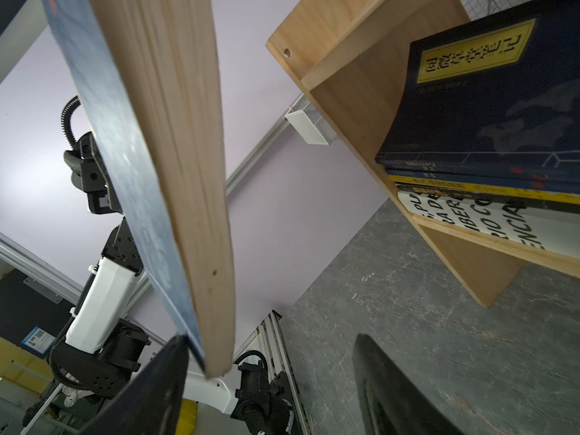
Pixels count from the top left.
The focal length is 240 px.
From the camera's perspective, if the gripper moves sideways to knock the book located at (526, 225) aside, is the gripper side closest to the book its left or right?
Right.
Would turning the camera left reduce the error in centring the book?
No.
